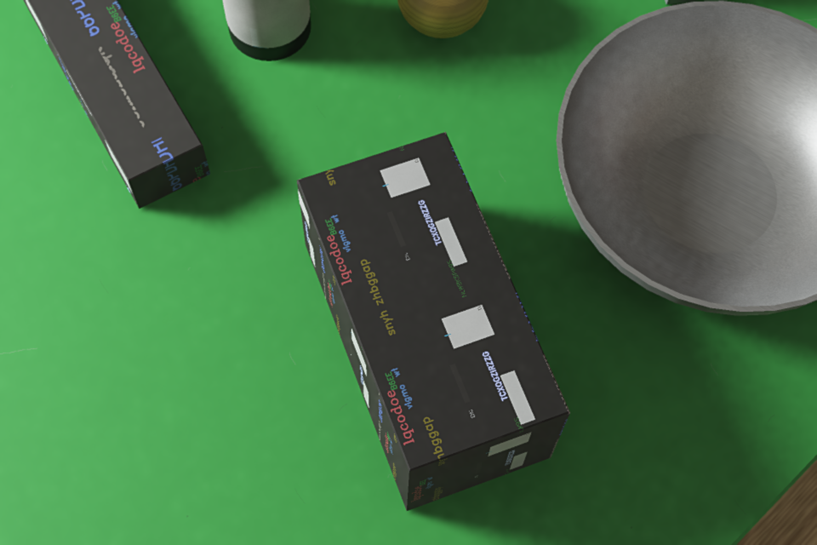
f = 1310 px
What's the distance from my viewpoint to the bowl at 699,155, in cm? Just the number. 78.9
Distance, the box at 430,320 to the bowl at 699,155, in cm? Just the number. 23.0
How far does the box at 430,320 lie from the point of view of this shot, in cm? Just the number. 65.8
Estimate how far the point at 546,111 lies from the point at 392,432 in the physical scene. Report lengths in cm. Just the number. 25.8
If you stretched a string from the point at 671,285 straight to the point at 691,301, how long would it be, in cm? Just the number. 4.5
